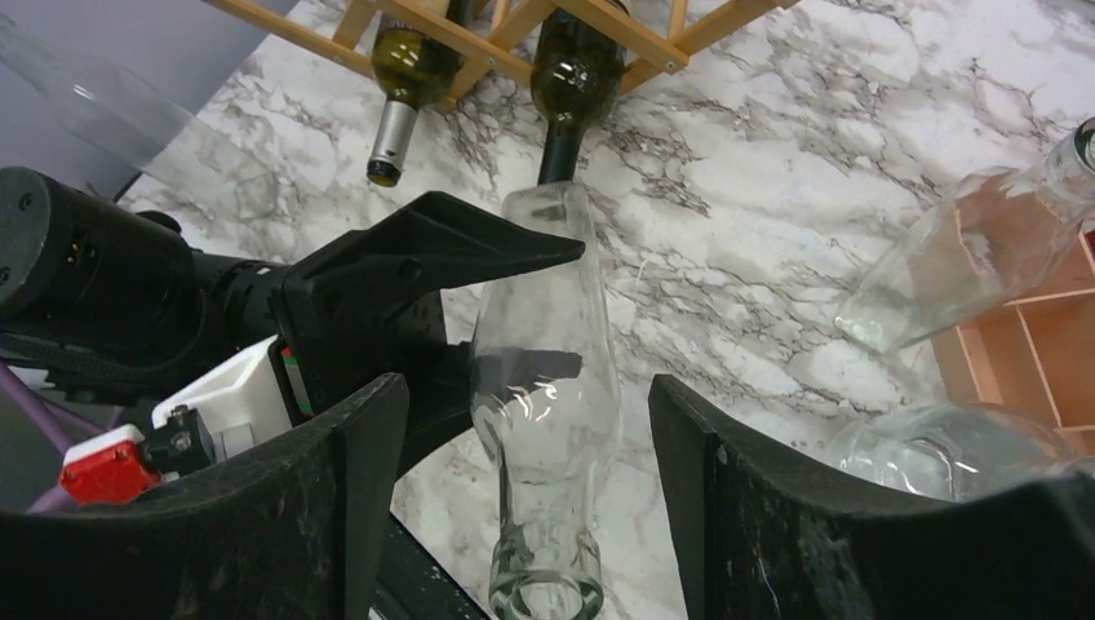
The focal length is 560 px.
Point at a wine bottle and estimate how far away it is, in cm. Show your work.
Pixel: (580, 54)
Edge pixels: (532, 92), (608, 111)
Span in the image = √((608 − 532)² + (111 − 92)²) = 78 px
Real span ≈ 6.4 cm
Depth = focal length × real span / span in the image = 560 × 6.4 / 78 = 45.9 cm
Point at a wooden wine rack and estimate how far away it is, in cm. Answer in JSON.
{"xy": [663, 52], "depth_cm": 43.0}
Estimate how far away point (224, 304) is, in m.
0.256
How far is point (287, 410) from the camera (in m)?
0.214
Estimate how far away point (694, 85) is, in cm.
52.7
